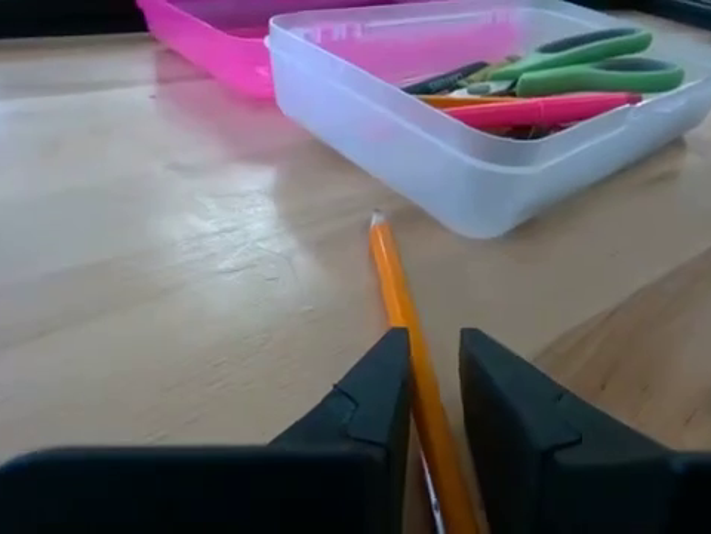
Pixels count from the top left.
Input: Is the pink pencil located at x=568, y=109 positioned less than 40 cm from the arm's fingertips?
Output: Yes.
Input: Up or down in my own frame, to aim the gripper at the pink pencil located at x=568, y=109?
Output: Up.
